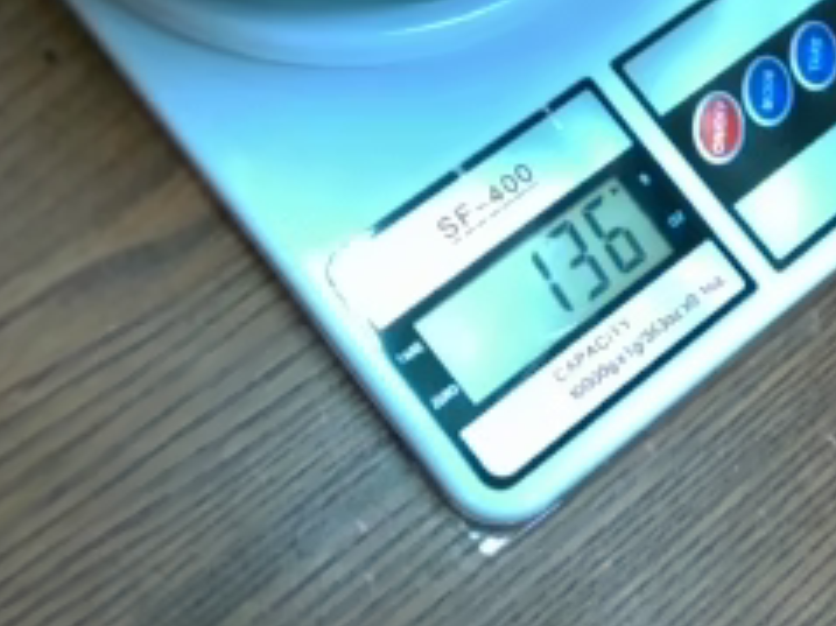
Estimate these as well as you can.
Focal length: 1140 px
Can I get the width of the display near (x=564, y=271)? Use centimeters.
About 2.1 cm.

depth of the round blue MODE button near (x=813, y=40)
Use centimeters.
Depth: 24.6 cm.

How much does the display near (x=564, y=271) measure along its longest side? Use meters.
0.051 m or so.

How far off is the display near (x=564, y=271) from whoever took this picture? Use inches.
8.9 in from the camera.

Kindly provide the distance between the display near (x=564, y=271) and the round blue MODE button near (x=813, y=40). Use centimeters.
7.7 cm

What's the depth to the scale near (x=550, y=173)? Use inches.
Roughly 9.0 in.

